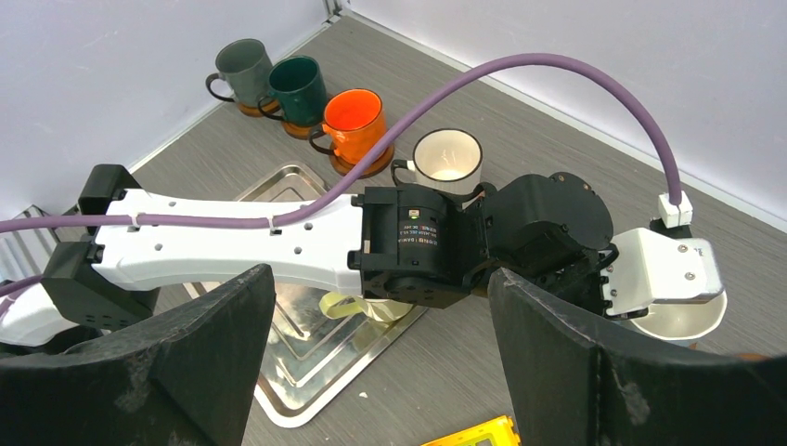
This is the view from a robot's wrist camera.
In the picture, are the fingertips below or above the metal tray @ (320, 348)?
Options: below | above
above
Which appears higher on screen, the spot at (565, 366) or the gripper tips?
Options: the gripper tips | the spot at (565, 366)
the gripper tips
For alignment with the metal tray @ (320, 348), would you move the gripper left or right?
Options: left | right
left
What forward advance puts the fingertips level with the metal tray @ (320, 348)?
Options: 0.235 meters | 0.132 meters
0.132 meters
